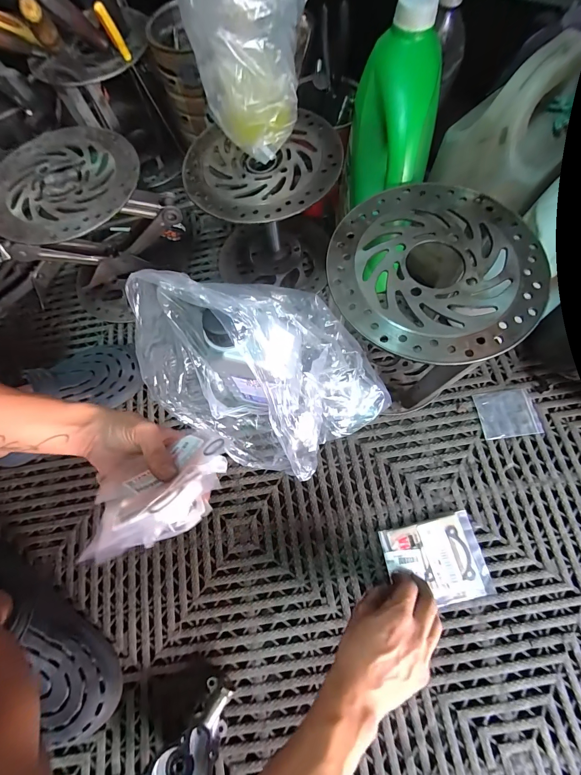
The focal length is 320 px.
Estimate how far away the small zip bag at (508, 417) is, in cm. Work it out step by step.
Edge pixels: (478, 418), (536, 410)
Real size ≈ 8.9 cm
Apparent size = √((536 - 478)² + (418 - 410)²) = 59 px
Distance from the camera = focal length × real size / apparent size = 320 × 8.9 / 59 = 48.3 cm
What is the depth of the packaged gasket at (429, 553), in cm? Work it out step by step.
Edge pixels: (389, 574), (481, 551)
Real size ≈ 12.8 cm
Apparent size = √((481 - 389)² + (574 - 551)²) = 95 px
Distance from the camera = focal length × real size / apparent size = 320 × 12.8 / 95 = 43.1 cm
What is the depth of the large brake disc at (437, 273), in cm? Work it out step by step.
Edge pixels: (327, 273), (550, 273)
Real size ≈ 22.8 cm
Apparent size = 550 - 327 = 223 px
Distance from the camera = focal length × real size / apparent size = 320 × 22.8 / 223 = 32.7 cm
